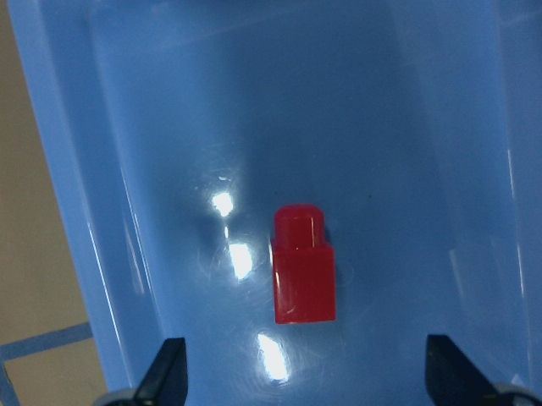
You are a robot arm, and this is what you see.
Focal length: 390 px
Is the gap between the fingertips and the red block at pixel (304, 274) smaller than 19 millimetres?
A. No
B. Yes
A
